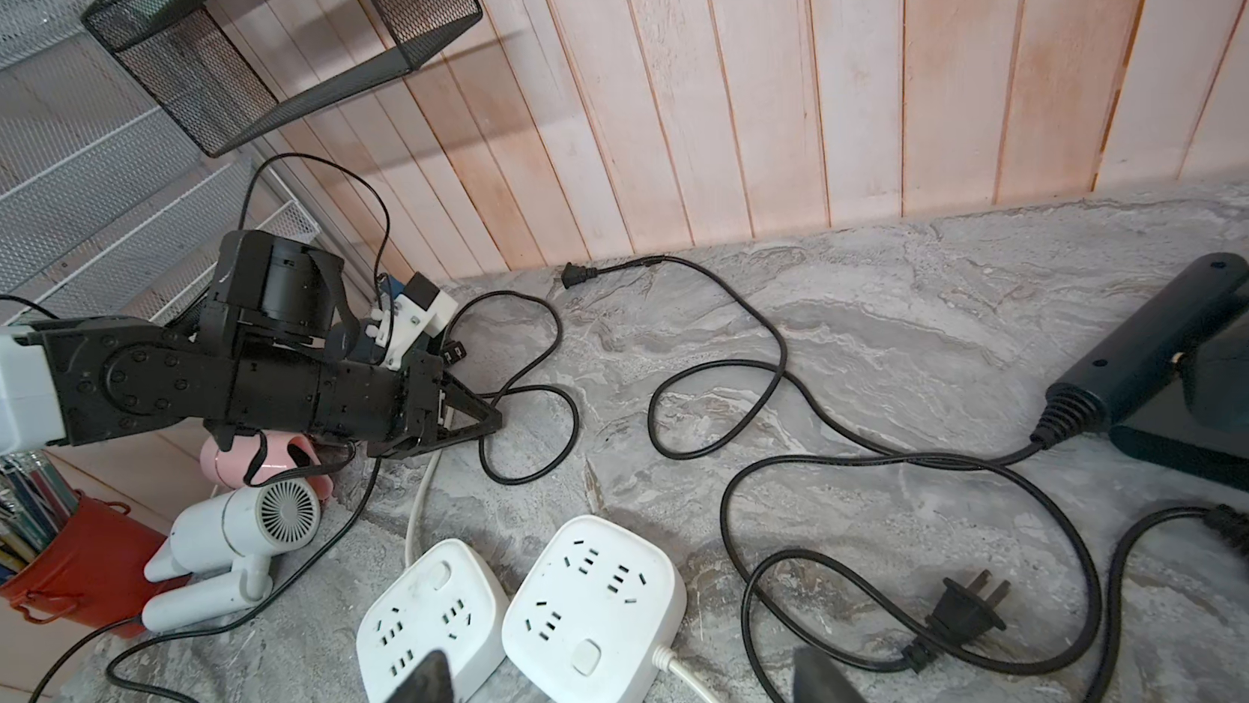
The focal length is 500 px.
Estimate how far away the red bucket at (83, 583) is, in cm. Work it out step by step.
Actual span: about 9.4 cm
Opposite edges: (51, 541), (130, 616)
Span in the image = sqrt((130 - 51)^2 + (616 - 541)^2) = 109 px
Distance from the camera = focal length * actual span / span in the image = 500 * 9.4 / 109 = 43.1 cm
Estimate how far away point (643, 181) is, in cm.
56.5
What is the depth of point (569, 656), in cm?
29.3
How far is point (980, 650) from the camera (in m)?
0.248
